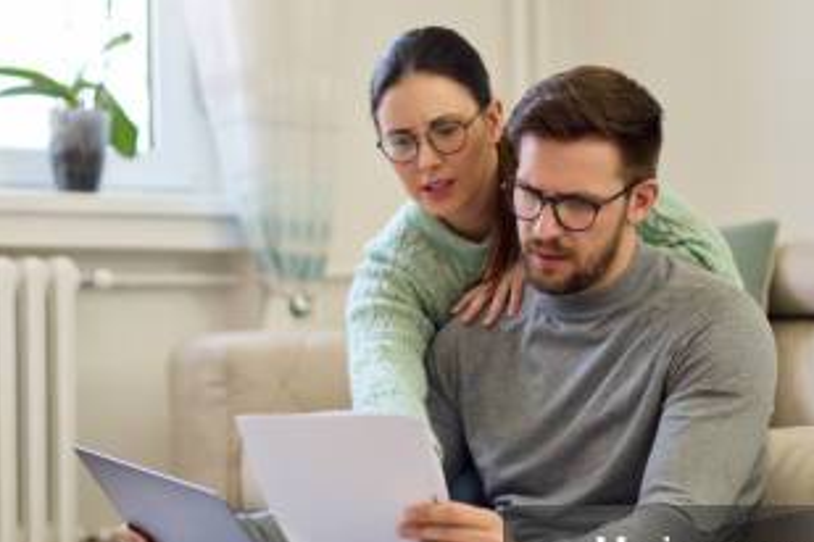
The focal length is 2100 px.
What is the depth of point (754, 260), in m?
3.248
